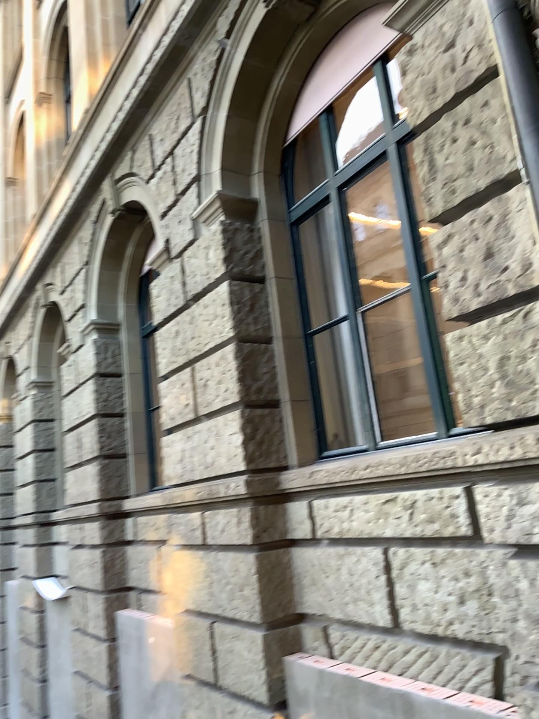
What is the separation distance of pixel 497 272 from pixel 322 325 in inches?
86.3

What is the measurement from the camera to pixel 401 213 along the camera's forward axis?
12.6ft

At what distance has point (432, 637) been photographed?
3.15m

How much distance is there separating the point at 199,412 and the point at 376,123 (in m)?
2.53

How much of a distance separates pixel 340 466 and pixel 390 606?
86cm

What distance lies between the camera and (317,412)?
4.63 m

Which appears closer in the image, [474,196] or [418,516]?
[474,196]

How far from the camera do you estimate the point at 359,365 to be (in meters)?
4.21

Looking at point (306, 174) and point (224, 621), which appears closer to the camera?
point (224, 621)

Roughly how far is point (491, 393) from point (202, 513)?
2.83 metres

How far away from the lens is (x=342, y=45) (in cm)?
471

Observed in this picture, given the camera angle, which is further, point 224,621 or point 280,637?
point 224,621

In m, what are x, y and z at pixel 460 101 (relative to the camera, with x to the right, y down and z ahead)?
(0.89, -1.16, 2.75)

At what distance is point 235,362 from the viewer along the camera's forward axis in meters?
4.47

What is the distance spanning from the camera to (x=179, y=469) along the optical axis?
495 cm

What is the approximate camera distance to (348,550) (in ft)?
12.4

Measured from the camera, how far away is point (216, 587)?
14.8 feet

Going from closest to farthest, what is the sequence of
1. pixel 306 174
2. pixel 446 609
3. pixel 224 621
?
pixel 446 609, pixel 224 621, pixel 306 174

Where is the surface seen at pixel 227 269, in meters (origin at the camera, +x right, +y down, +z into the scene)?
(-0.32, -0.64, 4.67)

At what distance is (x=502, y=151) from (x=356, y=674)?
2.84 metres

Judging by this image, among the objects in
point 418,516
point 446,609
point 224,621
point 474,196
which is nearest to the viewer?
point 474,196

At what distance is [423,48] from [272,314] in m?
2.27

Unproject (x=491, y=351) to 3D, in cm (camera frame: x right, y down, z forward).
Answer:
(94, 0, 251)
